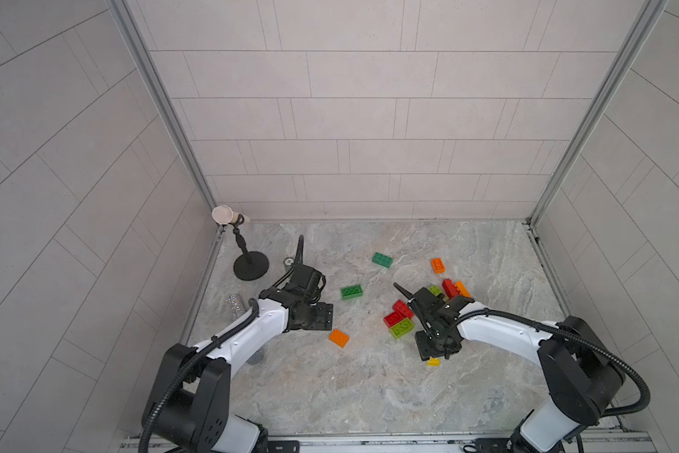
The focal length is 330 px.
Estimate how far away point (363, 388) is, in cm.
84.0
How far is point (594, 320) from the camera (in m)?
0.919
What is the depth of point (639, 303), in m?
0.801
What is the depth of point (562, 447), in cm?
74.7
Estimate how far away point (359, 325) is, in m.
0.953
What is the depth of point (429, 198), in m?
1.175
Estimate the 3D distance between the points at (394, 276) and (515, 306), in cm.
37.2
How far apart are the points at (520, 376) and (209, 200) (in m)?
1.097
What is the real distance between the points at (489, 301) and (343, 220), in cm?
58.2
